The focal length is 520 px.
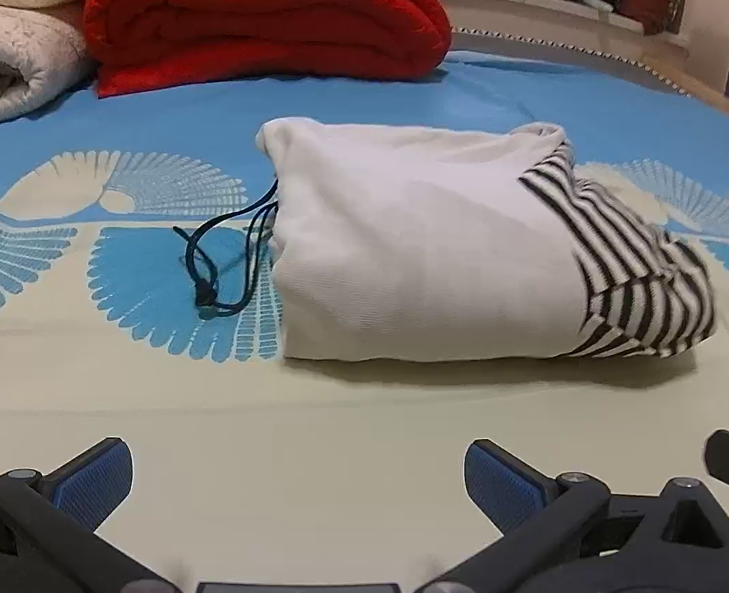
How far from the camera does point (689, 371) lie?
1.048ft

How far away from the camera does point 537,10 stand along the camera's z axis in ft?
3.931

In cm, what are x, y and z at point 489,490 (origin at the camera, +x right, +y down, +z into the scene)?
(3.3, 4.9, 12.3)

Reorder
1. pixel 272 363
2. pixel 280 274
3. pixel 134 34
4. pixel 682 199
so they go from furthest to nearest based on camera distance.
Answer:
pixel 134 34, pixel 682 199, pixel 272 363, pixel 280 274

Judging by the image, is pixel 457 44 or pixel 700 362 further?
pixel 457 44

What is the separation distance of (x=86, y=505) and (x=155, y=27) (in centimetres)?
75.2

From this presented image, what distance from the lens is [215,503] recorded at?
0.225 metres

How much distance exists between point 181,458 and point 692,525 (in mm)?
231

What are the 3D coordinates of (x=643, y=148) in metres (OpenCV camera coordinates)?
(0.429, -0.224, 0.675)

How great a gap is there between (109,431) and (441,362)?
0.198m

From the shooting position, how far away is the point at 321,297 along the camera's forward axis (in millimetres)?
262

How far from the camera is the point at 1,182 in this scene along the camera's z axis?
1.529ft

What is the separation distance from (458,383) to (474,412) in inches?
0.88

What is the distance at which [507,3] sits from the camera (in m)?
1.180

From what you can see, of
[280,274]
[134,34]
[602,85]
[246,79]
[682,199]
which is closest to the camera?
[280,274]

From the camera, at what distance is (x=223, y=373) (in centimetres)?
28.9

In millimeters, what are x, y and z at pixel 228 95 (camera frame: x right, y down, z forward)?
(-189, -292, 682)

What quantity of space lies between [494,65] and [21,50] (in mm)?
842

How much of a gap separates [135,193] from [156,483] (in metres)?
0.311

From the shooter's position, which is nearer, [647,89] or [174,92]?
[174,92]

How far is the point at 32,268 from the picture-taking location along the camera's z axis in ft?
1.135

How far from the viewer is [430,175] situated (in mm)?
320
